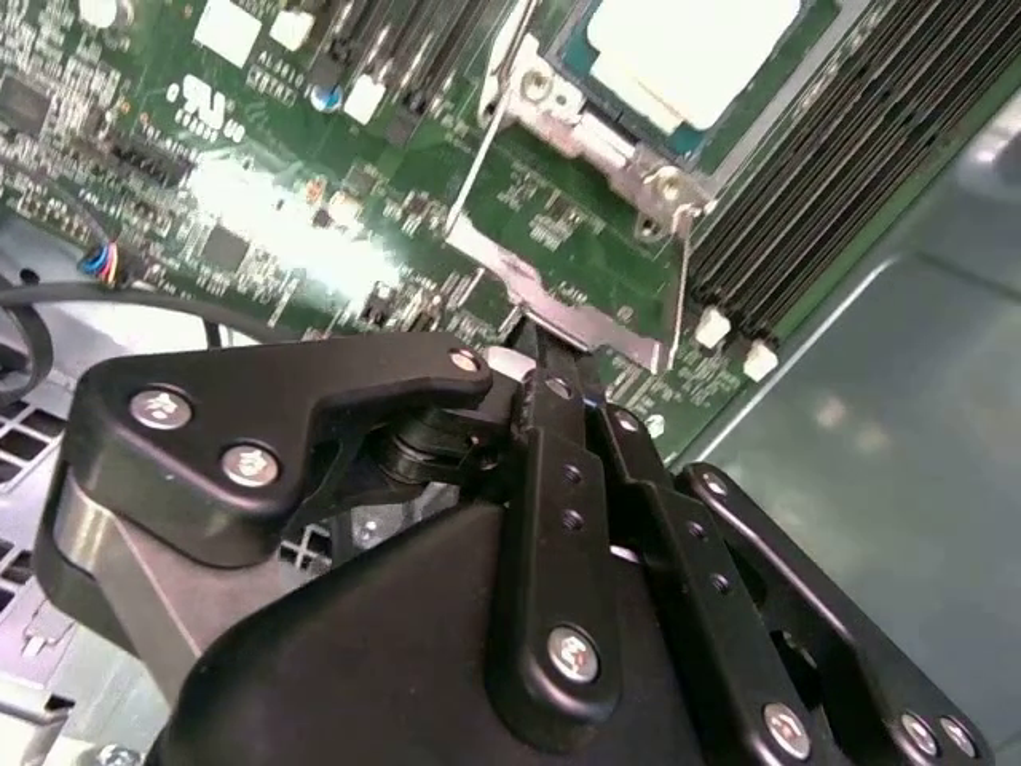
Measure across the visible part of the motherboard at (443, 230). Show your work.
Real size ≈ 24.7 cm
Opposite edges: (50, 230), (883, 230)
Apparent size = 883 - 50 = 833 px
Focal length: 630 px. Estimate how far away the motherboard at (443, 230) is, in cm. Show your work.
Distance from the camera = focal length * real size / apparent size = 630 * 24.7 / 833 = 18.7 cm
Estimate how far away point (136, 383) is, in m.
0.073
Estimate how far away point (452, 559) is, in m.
0.079
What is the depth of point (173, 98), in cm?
16.5
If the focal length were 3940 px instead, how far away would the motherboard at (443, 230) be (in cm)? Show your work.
Distance from the camera = focal length * real size / apparent size = 3940 * 24.7 / 833 = 116.8 cm
